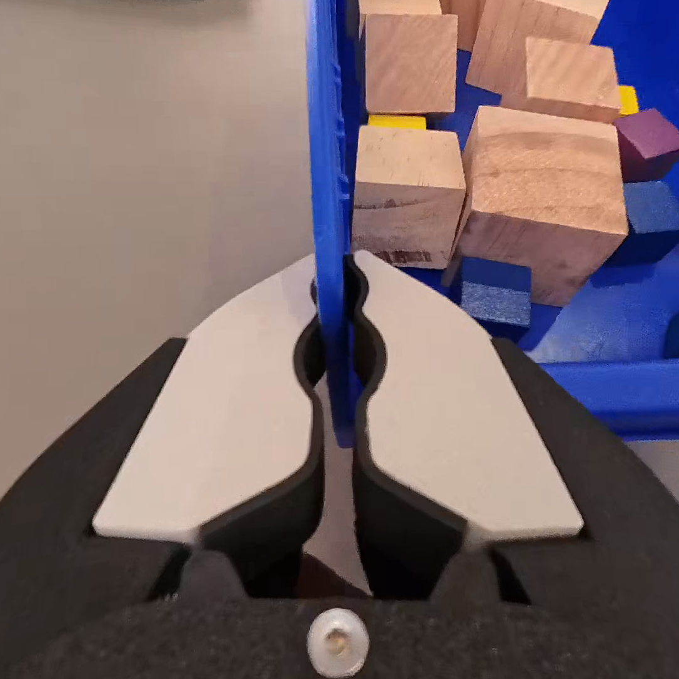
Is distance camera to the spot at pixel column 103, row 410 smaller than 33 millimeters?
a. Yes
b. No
b

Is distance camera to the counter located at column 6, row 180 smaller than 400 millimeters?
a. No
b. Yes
b

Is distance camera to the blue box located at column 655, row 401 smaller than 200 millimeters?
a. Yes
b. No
a

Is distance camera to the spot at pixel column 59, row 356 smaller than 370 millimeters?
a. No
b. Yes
b

